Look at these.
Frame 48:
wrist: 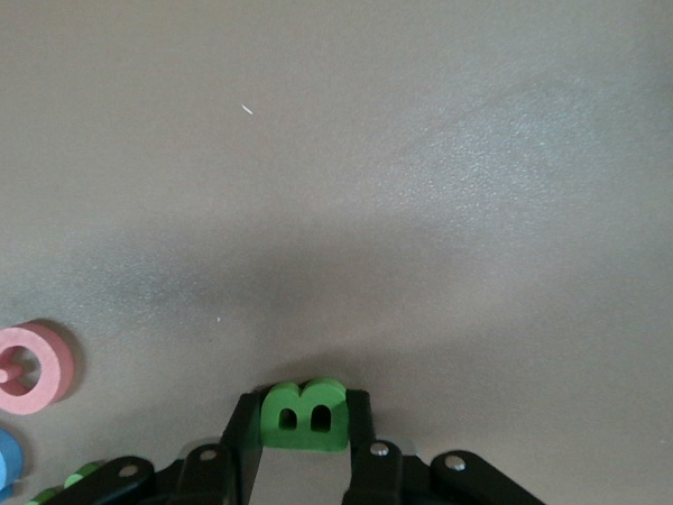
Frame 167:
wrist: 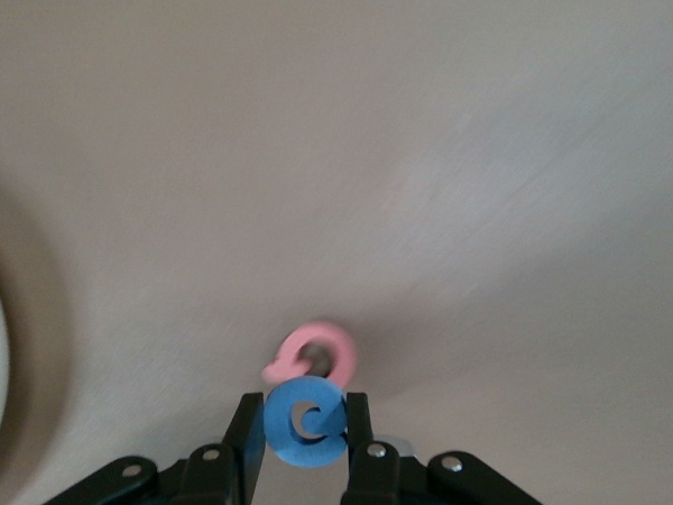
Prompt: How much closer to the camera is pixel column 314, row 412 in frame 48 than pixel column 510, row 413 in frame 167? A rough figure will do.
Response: 4 cm

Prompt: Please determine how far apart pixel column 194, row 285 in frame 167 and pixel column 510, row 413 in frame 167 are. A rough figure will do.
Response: 15 cm

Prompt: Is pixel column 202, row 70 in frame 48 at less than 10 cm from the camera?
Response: no

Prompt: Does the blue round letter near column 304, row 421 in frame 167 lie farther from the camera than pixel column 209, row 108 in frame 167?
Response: no

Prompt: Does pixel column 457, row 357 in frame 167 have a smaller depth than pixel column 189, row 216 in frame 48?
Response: no

